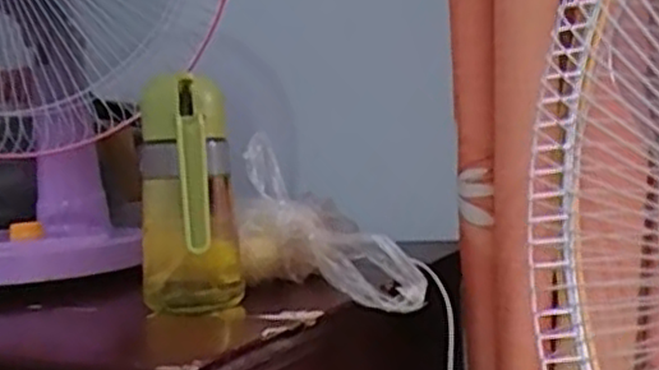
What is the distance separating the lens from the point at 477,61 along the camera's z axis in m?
0.737

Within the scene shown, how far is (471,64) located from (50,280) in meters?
0.432

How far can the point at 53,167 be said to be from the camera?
0.756m

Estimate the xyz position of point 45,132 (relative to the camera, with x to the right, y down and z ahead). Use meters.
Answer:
(-0.266, -0.050, 0.730)

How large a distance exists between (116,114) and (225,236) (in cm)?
23.7

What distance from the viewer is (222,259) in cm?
60.3

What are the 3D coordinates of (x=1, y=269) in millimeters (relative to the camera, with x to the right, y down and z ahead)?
(-284, 73, 670)

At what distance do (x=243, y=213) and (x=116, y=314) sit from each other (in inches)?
6.65

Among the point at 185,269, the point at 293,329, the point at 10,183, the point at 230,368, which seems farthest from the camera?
the point at 10,183

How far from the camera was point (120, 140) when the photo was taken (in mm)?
773

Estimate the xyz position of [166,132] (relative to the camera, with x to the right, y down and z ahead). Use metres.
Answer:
(-0.119, -0.039, 0.570)

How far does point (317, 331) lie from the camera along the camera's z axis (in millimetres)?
557

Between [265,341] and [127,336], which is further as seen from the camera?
[127,336]

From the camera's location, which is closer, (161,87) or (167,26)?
(161,87)

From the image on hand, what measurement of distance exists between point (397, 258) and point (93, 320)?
28.3 cm

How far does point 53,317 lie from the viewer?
0.684 m

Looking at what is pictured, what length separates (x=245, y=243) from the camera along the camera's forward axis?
617 mm

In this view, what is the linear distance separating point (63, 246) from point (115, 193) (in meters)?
0.151

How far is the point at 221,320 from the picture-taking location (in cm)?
58.3

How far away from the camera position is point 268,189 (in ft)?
2.235

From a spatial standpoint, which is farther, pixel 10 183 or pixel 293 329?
pixel 10 183

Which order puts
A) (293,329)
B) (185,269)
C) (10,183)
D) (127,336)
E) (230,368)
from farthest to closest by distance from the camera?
(10,183), (127,336), (185,269), (293,329), (230,368)

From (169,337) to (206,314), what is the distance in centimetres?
3.2
